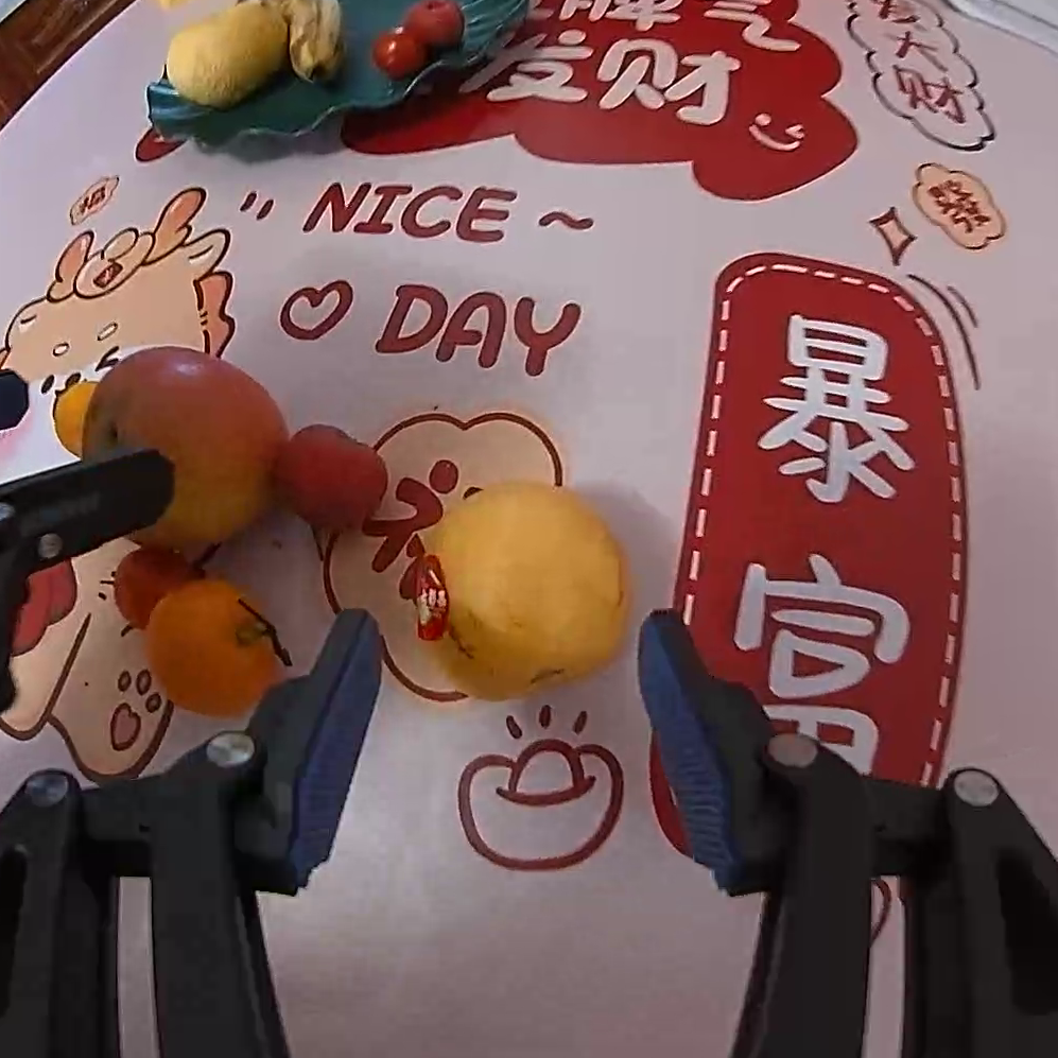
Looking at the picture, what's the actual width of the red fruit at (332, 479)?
3.3cm
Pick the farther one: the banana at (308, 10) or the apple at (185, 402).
the banana
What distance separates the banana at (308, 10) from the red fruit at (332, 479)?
29.5cm
